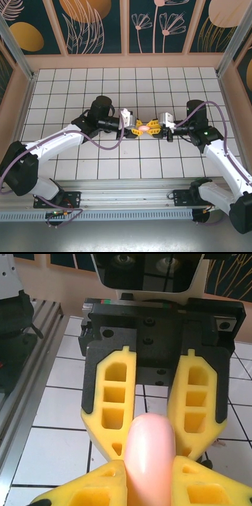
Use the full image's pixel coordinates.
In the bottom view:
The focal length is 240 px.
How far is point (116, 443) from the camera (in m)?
0.11
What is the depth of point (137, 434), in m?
0.09
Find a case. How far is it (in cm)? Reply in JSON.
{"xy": [150, 462], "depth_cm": 8.3}
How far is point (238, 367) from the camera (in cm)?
66.3
